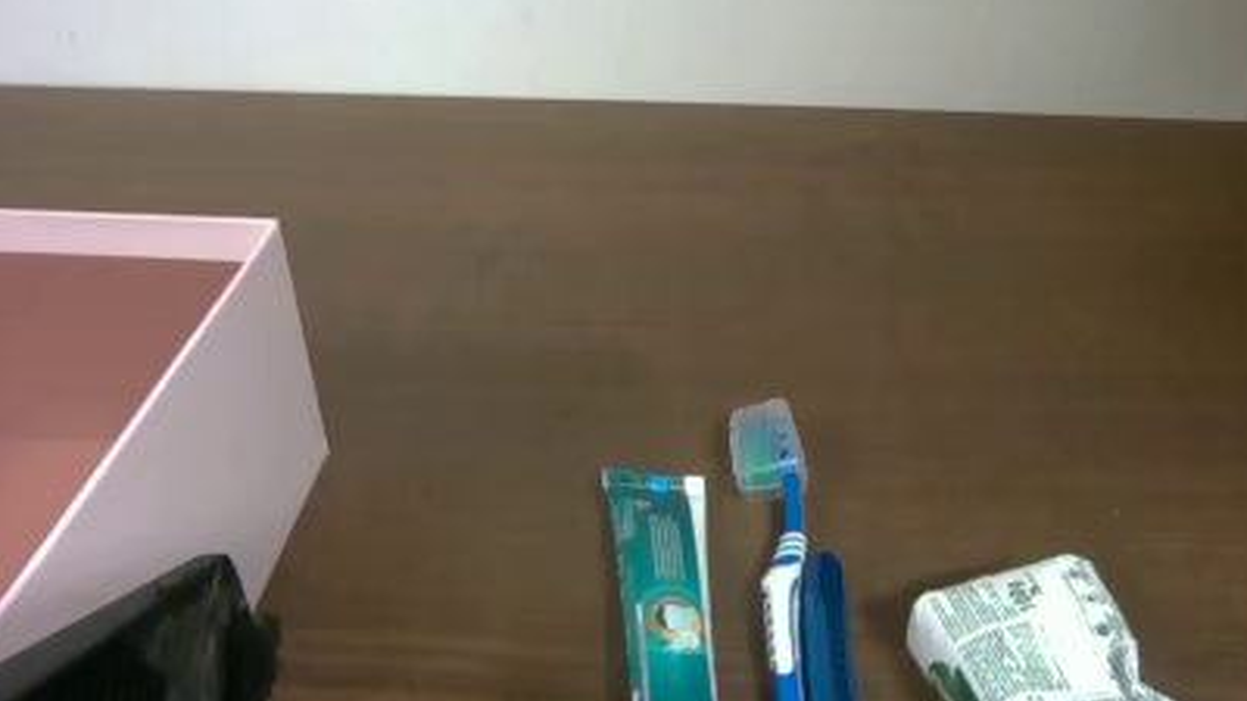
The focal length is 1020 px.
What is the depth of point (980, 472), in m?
0.354
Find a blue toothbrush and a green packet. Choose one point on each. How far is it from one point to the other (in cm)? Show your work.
Blue toothbrush: pixel (768, 465), depth ≈ 33.5 cm
Green packet: pixel (653, 503), depth ≈ 32.0 cm
Difference across the image ≈ 3.8 cm
Depth difference = 33.5 - 32.0 = 1.5 cm
Distance = √(difference across the image² + depth difference²) = √(3.8² + 1.5²) = 4.1 cm
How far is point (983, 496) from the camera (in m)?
0.344
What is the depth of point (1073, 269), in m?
0.476
